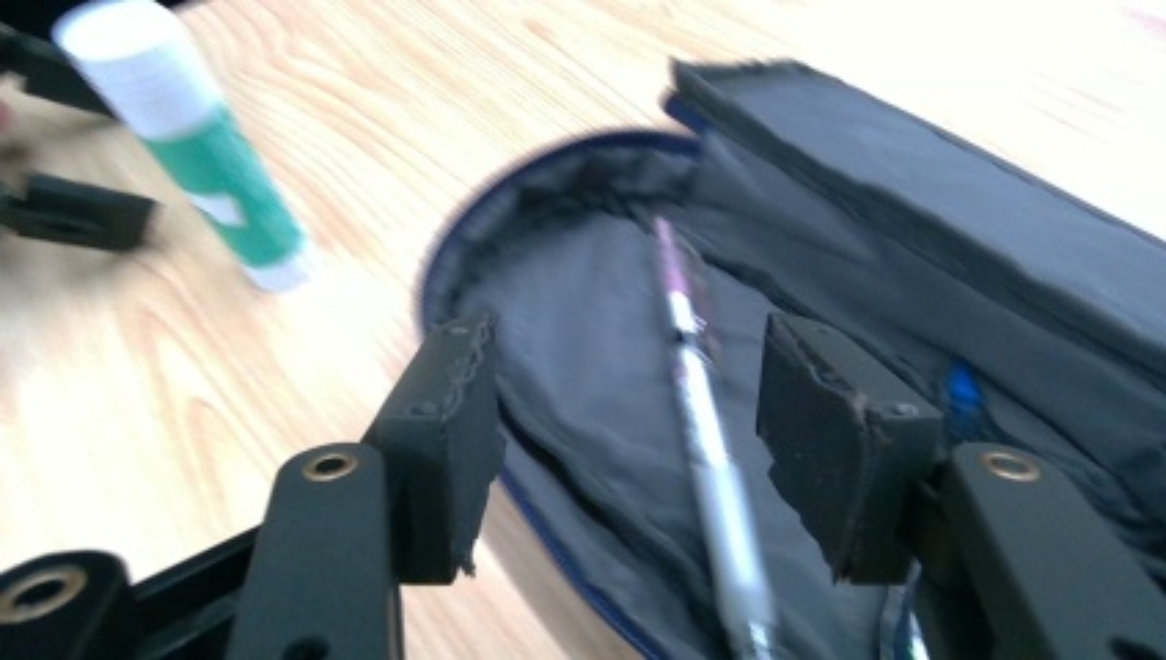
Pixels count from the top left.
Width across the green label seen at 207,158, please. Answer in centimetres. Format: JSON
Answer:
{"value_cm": 2.2}
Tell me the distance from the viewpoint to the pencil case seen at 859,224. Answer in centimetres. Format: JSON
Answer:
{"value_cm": 17.7}
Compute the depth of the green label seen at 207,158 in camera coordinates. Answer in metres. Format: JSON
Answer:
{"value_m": 0.174}
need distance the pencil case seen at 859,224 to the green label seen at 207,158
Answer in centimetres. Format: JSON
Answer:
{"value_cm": 19.3}
